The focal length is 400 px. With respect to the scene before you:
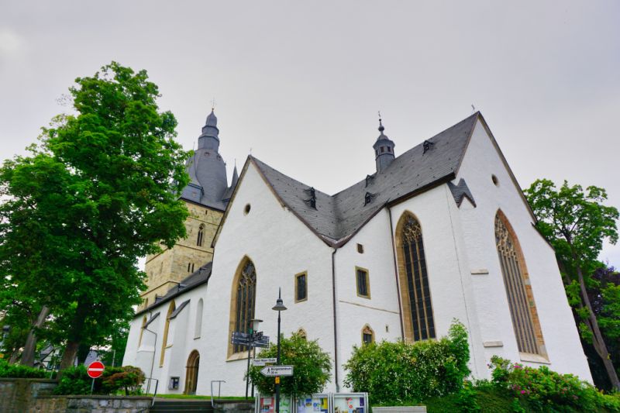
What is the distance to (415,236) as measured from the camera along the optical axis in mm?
17594

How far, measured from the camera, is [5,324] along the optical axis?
17141 mm

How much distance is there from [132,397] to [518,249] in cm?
1692

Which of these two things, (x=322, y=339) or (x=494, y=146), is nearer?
(x=322, y=339)

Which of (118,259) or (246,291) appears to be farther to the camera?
(246,291)

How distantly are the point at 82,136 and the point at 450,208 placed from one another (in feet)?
44.5

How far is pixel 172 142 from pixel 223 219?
9.43m

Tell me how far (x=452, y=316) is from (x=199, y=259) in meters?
28.1

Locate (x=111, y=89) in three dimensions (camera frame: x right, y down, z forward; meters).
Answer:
(-7.09, -4.19, 14.21)

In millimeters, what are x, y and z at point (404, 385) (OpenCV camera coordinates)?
(2674, 5085, 11266)

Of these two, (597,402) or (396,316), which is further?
(396,316)

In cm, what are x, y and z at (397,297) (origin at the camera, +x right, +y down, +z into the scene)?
(376, 387, 1694)

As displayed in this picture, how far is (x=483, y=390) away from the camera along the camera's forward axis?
11664mm

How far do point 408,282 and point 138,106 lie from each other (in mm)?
12758

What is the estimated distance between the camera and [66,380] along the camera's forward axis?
1026cm

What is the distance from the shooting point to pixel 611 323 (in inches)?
832

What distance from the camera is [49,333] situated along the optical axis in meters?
12.6

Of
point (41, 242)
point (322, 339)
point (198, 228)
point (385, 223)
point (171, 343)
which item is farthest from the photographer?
point (198, 228)

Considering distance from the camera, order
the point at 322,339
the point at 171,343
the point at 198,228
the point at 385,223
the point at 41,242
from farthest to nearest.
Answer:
the point at 198,228 → the point at 171,343 → the point at 385,223 → the point at 322,339 → the point at 41,242

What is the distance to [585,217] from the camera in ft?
74.0

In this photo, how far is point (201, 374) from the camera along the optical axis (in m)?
20.8

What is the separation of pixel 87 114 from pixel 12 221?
4.00 metres

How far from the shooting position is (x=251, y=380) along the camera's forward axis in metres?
11.2
